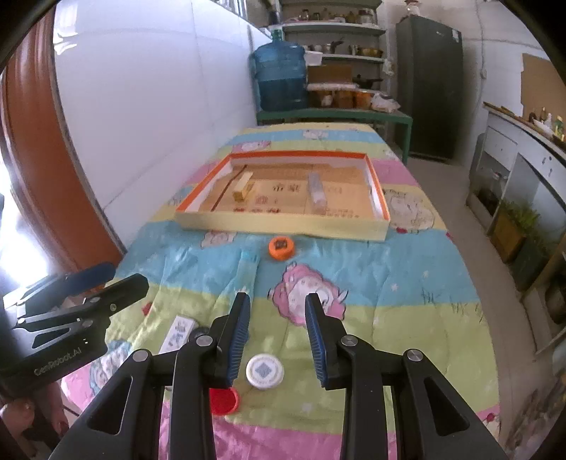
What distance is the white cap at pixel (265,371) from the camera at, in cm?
~15 centimetres
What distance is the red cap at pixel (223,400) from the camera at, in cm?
~14 centimetres
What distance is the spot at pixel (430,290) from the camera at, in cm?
~20 centimetres
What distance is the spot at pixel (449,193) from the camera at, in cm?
~125 centimetres
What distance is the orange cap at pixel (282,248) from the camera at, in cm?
~26 centimetres
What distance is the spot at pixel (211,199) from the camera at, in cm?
~37 centimetres
